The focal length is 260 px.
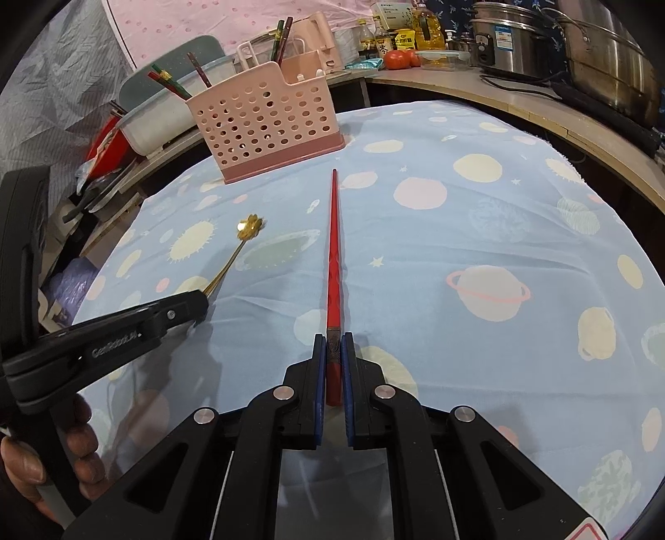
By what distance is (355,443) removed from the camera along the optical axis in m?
0.06

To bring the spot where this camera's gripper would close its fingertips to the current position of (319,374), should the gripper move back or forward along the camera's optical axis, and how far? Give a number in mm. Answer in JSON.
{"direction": "back", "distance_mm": 40}

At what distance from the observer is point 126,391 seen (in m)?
0.14

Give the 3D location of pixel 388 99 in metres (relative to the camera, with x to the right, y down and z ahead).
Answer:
(0.176, -0.584, 0.677)

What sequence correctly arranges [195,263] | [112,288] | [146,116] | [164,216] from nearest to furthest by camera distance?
[195,263], [112,288], [164,216], [146,116]

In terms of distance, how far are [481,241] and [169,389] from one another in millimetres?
238

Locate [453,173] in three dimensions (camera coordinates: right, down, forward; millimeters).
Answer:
(114, -101, 214)

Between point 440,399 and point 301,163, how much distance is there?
301 mm

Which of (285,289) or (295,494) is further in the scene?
(285,289)

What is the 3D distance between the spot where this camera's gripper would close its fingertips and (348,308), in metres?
0.03

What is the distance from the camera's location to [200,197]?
333 millimetres

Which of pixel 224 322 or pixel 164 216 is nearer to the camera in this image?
pixel 224 322

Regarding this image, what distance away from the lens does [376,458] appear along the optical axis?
9.2 centimetres

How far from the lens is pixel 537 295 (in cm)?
11.9

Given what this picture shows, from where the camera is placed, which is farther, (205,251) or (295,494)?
(205,251)

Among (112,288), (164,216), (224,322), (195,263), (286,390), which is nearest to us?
(286,390)

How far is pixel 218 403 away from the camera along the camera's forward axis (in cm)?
12.7

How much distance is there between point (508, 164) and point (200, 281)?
326 millimetres

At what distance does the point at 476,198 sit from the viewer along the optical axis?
184 mm

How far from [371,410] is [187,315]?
0.13 meters

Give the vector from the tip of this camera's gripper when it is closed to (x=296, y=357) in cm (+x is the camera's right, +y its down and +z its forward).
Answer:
(-2.2, 0.6, 0.7)

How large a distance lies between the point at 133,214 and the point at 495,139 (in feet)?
2.98

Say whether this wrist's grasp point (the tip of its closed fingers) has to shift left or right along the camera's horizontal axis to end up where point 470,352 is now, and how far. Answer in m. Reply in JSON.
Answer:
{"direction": "right", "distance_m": 0.067}

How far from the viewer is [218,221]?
0.27m

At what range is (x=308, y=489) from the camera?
8.8 cm

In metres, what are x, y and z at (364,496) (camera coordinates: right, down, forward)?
(0.013, 0.094, 0.082)

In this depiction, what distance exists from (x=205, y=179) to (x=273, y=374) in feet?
1.27
